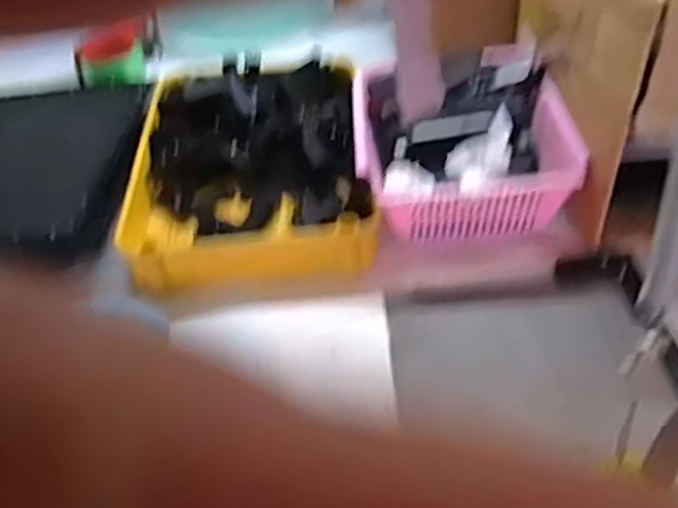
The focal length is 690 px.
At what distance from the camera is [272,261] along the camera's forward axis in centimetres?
69.2

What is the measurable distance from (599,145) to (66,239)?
0.529 m

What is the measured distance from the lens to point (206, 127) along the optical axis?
2.730 feet

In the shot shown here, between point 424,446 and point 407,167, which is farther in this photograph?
point 407,167

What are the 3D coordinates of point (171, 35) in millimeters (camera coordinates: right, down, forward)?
(-322, -417, 1284)

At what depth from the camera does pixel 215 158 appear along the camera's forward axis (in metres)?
0.818

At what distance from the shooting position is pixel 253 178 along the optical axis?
81.2cm

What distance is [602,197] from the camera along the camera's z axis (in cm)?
66.0

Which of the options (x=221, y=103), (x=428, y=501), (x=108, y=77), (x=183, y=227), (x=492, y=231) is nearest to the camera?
(x=428, y=501)

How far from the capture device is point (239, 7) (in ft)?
4.172

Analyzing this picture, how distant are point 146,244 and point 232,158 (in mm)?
175

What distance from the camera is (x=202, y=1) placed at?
1263mm

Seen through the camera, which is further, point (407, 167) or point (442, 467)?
point (407, 167)

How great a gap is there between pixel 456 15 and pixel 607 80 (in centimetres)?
36.3

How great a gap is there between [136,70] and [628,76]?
74.3 cm

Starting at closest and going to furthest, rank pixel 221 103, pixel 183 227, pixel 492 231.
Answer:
pixel 492 231
pixel 183 227
pixel 221 103

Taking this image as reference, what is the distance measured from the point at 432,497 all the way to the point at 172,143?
0.499 metres

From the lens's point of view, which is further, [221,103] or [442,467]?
[221,103]

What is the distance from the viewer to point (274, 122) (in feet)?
2.799

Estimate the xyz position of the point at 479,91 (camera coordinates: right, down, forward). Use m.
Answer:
(0.164, -0.192, 0.816)

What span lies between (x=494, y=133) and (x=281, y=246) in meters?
0.253

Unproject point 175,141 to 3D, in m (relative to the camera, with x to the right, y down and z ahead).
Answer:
(-0.200, -0.137, 0.819)

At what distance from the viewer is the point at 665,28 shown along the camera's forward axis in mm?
545
